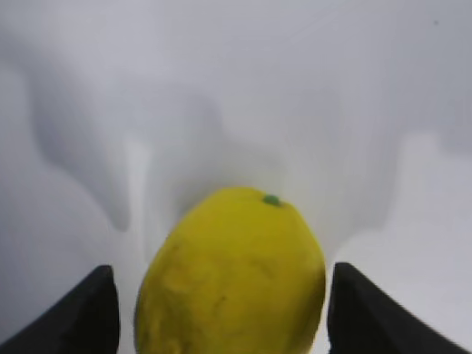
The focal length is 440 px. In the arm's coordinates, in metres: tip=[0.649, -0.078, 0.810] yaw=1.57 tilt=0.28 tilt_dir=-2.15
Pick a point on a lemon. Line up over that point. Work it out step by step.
Lemon: pixel (231, 309)
Spot straight below the gripper: (220, 294)
Offset right in the image ≈ 0.007 m
Offset up in the image ≈ 0.009 m, ignoring height (the point only appears below the landing spot because of the viewpoint)
Image right, in the arm's axes = (cos(yaw), sin(yaw)) = (cos(1.57), sin(1.57)) = (0.001, 1.000)
Image up, in the arm's axes = (-sin(yaw), cos(yaw)) = (-1.000, 0.001)
Move = offset right × image right + offset up × image up = 0.007 × (0.001, 1.000) + 0.009 × (-1.000, 0.001) = (-0.009, 0.007) m
Target = tip + move = (0.649, -0.078) + (-0.009, 0.007) = (0.640, -0.071) m
Distance to move = √((-0.009)² + 0.007²) = 0.011 m
Already lined up (within 0.02 m)? 0.011 < 0.02, so yes
